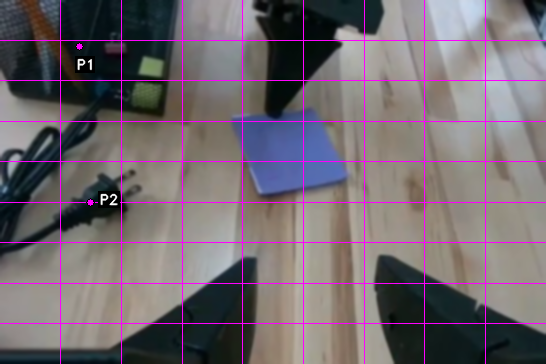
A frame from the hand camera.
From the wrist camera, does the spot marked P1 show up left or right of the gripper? left
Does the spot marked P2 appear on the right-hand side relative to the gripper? No.
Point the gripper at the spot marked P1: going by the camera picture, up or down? up
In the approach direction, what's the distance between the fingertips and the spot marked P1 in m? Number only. 0.173
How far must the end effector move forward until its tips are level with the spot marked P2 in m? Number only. 0.115
